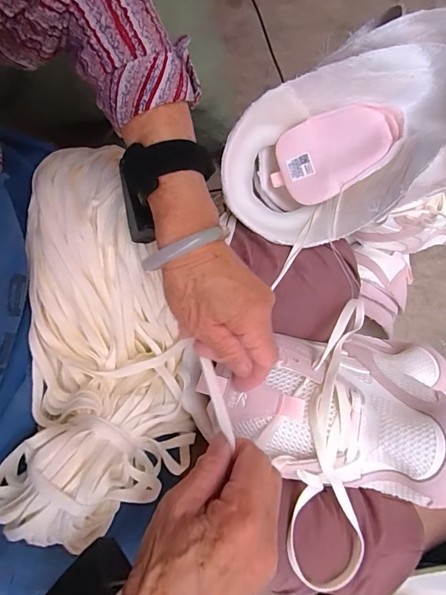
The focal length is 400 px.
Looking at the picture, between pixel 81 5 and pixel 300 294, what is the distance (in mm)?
269

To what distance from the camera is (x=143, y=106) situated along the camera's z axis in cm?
25.2

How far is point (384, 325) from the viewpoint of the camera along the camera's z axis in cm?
56.3

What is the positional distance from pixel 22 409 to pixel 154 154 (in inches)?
9.14

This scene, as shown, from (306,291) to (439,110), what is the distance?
20.4 cm

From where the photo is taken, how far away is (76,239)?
334 millimetres

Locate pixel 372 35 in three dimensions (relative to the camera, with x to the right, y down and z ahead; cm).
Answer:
(13.6, -23.7, 32.1)

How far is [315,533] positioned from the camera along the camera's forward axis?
33.7cm

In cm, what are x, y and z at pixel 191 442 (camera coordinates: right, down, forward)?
(-2.4, 12.2, 37.4)

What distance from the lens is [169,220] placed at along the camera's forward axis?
0.266m

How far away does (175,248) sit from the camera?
26.9 cm

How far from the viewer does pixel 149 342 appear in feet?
1.239

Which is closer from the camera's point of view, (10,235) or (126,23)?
(126,23)

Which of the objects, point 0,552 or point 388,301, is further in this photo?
point 388,301

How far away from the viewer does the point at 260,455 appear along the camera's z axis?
0.908 ft

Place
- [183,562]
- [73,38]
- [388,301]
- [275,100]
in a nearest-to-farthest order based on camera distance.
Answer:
1. [183,562]
2. [73,38]
3. [275,100]
4. [388,301]

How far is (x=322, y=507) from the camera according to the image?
0.342 m

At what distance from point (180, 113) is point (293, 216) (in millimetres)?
177

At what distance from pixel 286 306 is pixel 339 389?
3.27 inches

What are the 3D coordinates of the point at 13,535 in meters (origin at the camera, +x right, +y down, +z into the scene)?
(-0.142, 0.160, 0.318)

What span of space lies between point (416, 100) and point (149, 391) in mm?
357

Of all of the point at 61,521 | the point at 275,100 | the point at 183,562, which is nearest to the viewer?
the point at 183,562
